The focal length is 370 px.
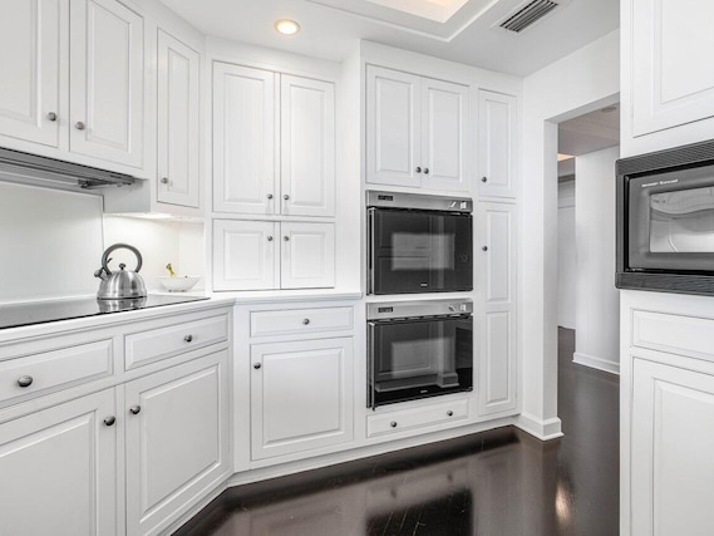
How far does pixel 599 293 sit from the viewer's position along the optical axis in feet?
13.8

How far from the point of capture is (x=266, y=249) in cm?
234

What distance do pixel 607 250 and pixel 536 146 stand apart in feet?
7.01

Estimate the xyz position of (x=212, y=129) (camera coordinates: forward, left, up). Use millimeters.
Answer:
(2172, 855, 814)

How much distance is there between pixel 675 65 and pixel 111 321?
2.15 meters

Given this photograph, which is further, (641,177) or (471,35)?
(471,35)

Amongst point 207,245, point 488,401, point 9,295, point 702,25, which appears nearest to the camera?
point 702,25

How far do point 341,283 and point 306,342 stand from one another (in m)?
0.50

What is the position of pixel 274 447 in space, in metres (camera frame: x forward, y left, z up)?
(2.06, 0.46, -1.00)

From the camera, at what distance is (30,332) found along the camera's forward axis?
1.08 meters

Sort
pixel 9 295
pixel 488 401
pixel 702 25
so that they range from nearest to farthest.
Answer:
pixel 702 25 < pixel 9 295 < pixel 488 401

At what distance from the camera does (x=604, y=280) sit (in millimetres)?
4180

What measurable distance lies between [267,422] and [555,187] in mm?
2435

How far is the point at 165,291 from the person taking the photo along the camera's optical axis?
2204 mm

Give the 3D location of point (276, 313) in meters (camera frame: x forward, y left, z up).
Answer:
(2.06, 0.45, -0.25)

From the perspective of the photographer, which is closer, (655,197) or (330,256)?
(655,197)

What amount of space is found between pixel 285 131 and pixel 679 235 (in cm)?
201

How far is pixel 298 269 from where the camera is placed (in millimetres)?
2418

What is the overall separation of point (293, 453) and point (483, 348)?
144 cm

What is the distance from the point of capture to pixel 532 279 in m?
2.71

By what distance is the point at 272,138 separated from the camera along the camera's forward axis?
2314 mm

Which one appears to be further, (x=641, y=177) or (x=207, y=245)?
(x=207, y=245)

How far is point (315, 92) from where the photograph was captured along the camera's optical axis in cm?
242
